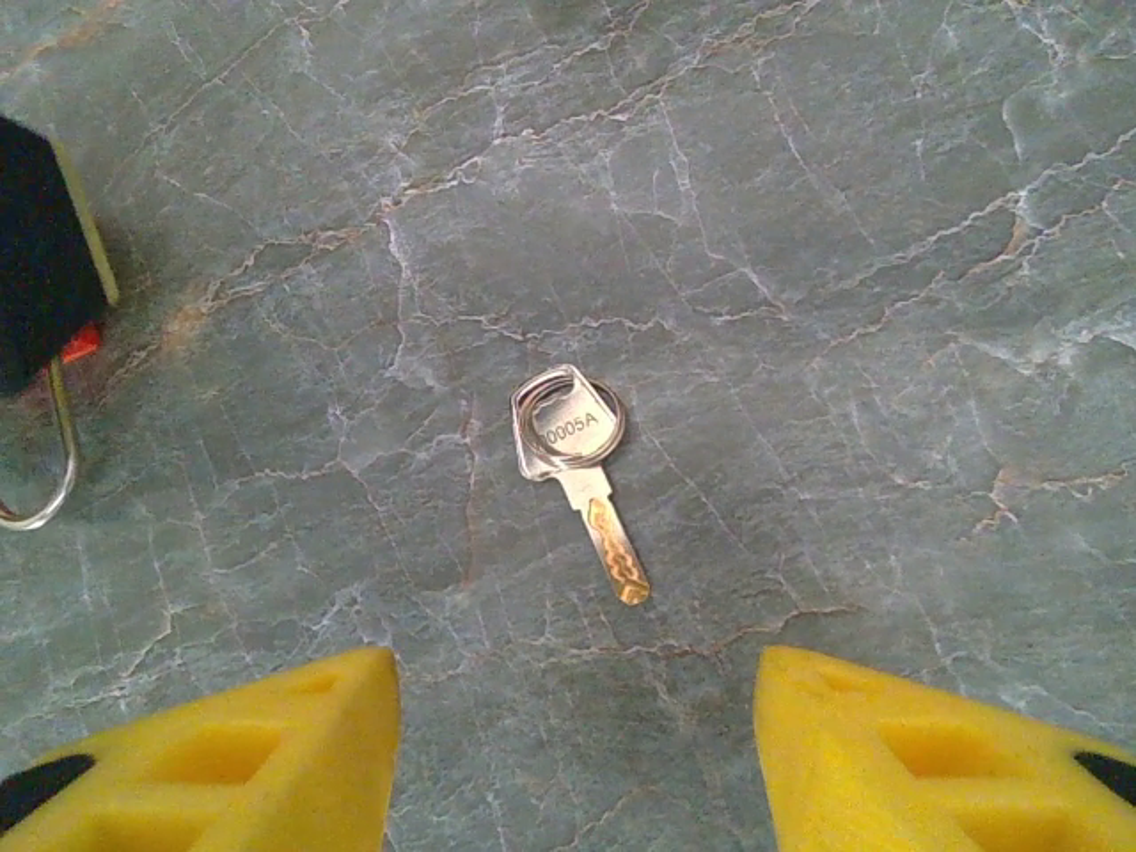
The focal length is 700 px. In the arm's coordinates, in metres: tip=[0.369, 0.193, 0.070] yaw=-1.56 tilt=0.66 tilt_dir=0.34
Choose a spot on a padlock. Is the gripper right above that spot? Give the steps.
Padlock: pixel (57, 279)
Spot straight below the gripper: (638, 630)
Gap right in the picture ≈ -0.116 m
Gap up in the picture ≈ 0.072 m
Picture right, in the arm's axes = (cos(yaw), sin(yaw)) = (cos(-1.56), sin(-1.56)) = (0.011, -1.000)
Picture up, in the arm's axes = (-sin(yaw), cos(yaw)) = (1.000, 0.011)
Move = gap right × picture right + gap up × picture up = -0.116 × (0.011, -1.000) + 0.072 × (1.000, 0.011) = (0.071, 0.117) m
New position = tip + move = (0.369, 0.193) + (0.071, 0.117) = (0.440, 0.310) m
Distance to move = √(0.071² + 0.117²) = 0.137 m
Lined up (within 0.02 m)? 0.137 ≥ 0.02, so no
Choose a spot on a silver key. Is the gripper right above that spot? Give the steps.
Silver key: pixel (577, 430)
Spot straight below the gripper: (638, 630)
Gap right in the picture ≈ -0.012 m
Gap up in the picture ≈ 0.042 m
Picture right, in the arm's axes = (cos(yaw), sin(yaw)) = (cos(-1.56), sin(-1.56)) = (0.011, -1.000)
Picture up, in the arm's axes = (-sin(yaw), cos(yaw)) = (1.000, 0.011)
Move = gap right × picture right + gap up × picture up = -0.012 × (0.011, -1.000) + 0.042 × (1.000, 0.011) = (0.042, 0.012) m
New position = tip + move = (0.369, 0.193) + (0.042, 0.012) = (0.411, 0.205) m
Distance to move = √(0.042² + 0.012²) = 0.044 m
Lined up (within 0.02 m)? 0.044 ≥ 0.02, so no
